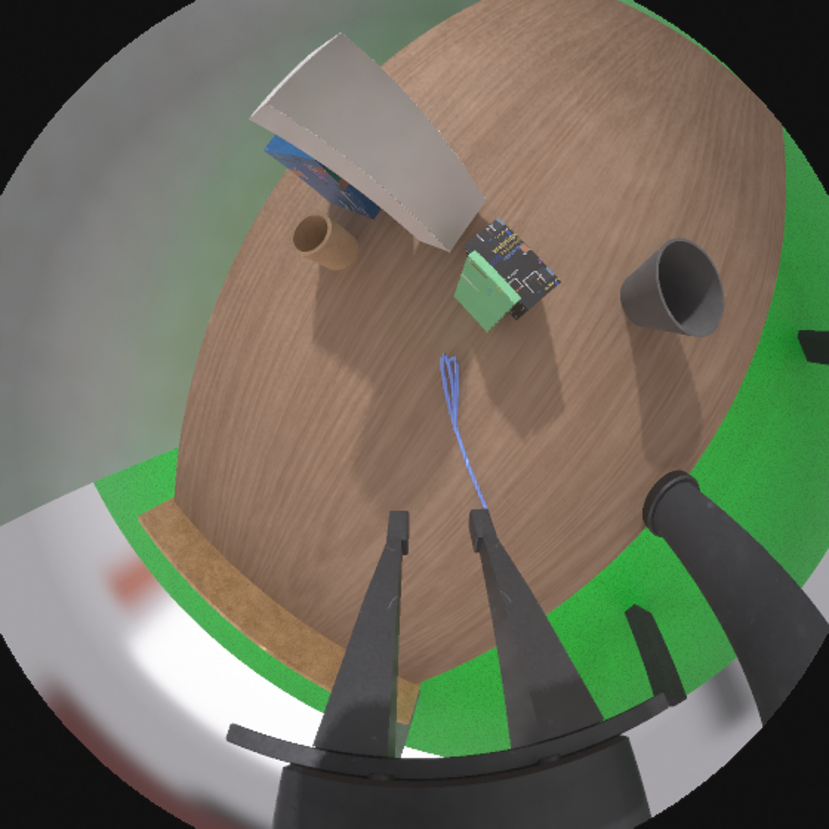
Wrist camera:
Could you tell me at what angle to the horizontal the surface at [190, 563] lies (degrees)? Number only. 90
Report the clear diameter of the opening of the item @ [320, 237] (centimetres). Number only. 4.0
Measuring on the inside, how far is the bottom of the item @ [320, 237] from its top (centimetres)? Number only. 6.3
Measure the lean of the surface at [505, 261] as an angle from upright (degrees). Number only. 90
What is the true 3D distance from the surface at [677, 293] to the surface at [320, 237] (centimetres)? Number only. 39.2
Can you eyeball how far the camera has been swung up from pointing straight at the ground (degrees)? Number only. 18
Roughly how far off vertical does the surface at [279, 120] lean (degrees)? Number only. 0
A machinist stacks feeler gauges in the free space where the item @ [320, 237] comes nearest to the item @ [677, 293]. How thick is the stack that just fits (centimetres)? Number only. 28.2
